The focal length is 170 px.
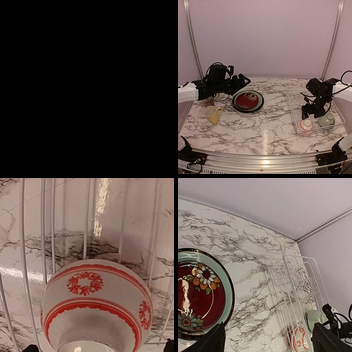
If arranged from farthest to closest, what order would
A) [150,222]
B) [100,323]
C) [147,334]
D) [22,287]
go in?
[22,287] → [150,222] → [147,334] → [100,323]

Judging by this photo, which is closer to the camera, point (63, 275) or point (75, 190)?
point (63, 275)

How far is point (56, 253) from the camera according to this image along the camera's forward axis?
178 millimetres

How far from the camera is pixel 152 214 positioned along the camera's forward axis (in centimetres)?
15.0

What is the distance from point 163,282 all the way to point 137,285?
0.059 m

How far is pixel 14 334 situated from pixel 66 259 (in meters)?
0.159

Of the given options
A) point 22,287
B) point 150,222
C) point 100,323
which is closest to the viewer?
point 100,323

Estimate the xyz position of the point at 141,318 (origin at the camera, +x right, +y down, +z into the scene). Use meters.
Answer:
(0.042, 0.041, 0.118)

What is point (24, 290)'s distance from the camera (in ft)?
0.657

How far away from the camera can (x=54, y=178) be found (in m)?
0.153

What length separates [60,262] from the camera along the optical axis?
18.1 centimetres

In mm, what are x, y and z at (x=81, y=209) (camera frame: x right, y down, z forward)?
(-6, -55, 159)

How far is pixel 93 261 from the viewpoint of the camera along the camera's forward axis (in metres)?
0.138

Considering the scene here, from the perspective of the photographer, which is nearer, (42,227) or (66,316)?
(66,316)

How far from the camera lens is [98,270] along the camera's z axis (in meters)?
0.128

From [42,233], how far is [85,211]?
0.053 metres

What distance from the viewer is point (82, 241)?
170 mm

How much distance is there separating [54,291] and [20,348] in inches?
7.37

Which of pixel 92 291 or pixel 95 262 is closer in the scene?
pixel 92 291

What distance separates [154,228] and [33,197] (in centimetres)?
13.0

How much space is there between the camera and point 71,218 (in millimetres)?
164

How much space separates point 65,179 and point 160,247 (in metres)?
0.119

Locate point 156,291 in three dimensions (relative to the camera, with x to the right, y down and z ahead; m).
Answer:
(0.077, 0.030, 0.174)
